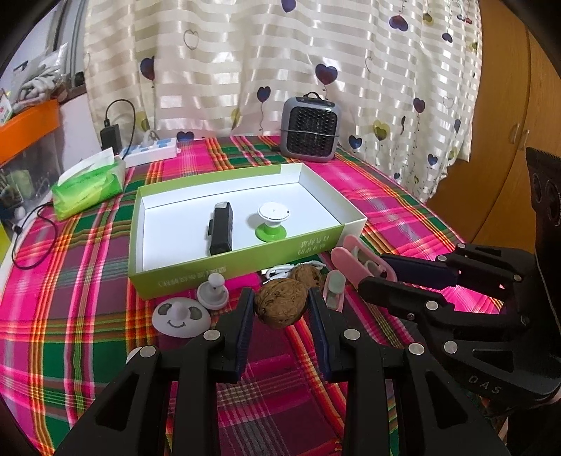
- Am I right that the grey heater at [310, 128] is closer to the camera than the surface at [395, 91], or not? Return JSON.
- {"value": true}
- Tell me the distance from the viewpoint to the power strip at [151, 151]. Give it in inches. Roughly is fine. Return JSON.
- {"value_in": 14}
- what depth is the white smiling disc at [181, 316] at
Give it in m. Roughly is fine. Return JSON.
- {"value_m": 0.13}
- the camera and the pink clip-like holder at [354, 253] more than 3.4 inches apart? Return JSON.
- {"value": true}
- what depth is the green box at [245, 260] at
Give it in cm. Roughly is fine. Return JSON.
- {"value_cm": 18}
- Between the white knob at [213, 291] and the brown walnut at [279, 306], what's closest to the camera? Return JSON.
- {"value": "brown walnut"}
